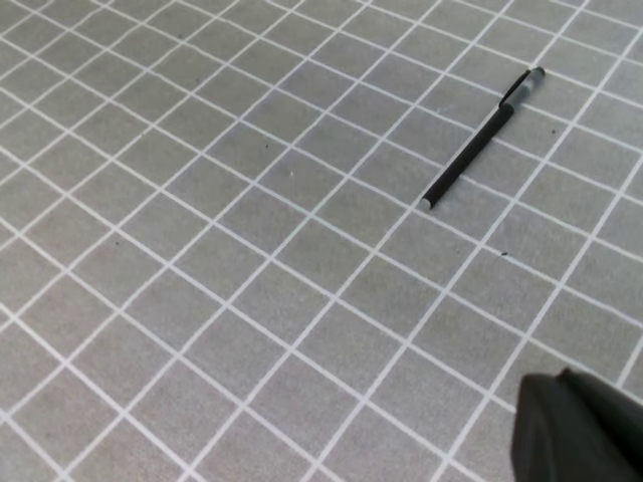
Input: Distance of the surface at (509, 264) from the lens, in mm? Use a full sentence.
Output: The surface at (509, 264) has a depth from the camera of 385 mm.
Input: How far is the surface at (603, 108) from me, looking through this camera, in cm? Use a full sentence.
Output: The surface at (603, 108) sits 46.6 cm from the camera.
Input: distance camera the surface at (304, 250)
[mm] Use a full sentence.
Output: Along the camera's viewing axis, the surface at (304, 250) is 381 mm out.
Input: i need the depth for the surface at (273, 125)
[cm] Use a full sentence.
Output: Looking through the camera, the surface at (273, 125) is about 44.7 cm away.
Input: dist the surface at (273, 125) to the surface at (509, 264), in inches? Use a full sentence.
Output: The segment joining the surface at (273, 125) and the surface at (509, 264) has a length of 7.6 in.
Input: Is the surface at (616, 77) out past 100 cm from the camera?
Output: no
